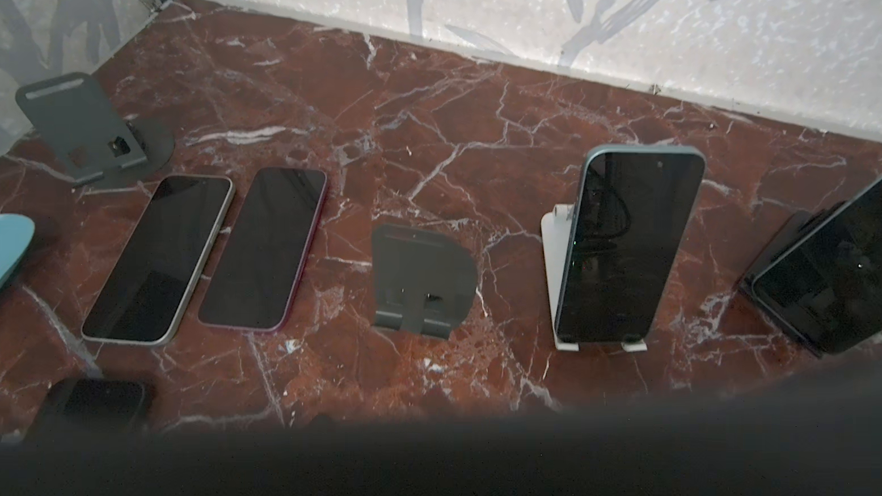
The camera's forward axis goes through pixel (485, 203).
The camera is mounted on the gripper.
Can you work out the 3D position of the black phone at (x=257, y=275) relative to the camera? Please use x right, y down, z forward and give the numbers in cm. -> -18.5, 4.9, 32.6
